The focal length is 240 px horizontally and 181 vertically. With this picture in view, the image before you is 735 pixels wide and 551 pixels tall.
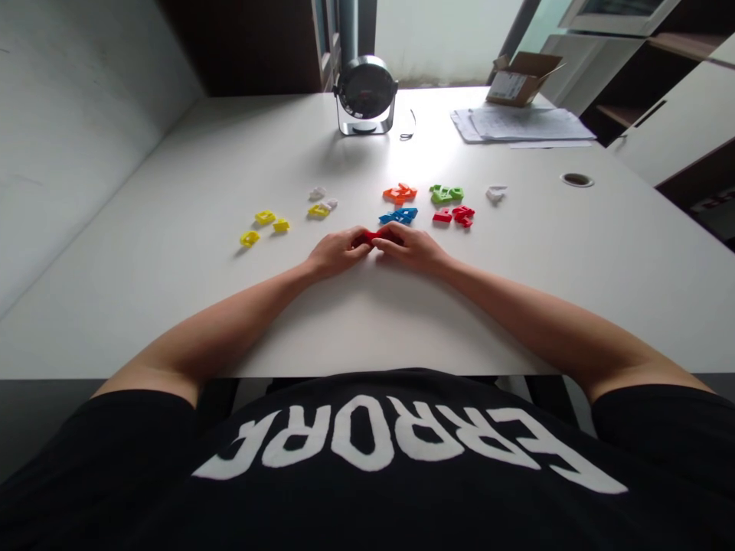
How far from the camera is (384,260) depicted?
0.420m

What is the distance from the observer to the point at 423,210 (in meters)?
0.509

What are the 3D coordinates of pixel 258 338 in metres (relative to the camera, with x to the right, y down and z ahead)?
(-0.147, 0.113, 0.313)

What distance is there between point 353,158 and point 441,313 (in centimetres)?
57.3

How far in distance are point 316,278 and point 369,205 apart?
26.2cm

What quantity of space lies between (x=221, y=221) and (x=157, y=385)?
399 mm

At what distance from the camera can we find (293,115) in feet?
2.450

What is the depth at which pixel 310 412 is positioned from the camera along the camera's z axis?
0.256m

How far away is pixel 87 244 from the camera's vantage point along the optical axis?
1.420 feet

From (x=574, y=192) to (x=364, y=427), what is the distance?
26.97 inches

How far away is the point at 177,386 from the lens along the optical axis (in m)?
0.236

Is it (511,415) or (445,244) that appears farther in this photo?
(445,244)

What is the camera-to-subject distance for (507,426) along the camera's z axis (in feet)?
0.798

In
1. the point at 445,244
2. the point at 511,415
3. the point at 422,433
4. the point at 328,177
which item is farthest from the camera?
the point at 328,177

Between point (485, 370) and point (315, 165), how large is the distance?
2.177 feet

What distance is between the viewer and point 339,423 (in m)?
0.231

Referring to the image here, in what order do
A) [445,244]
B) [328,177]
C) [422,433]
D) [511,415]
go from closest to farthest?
[422,433]
[511,415]
[445,244]
[328,177]

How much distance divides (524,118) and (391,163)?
0.469 meters

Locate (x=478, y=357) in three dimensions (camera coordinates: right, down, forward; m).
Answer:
(0.146, 0.144, 0.328)

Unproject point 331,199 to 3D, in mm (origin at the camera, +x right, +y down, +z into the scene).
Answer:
(-77, -213, 496)

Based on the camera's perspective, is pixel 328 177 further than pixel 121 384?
Yes

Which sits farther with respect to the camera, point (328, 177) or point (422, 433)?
point (328, 177)

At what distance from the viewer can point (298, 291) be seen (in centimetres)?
35.3
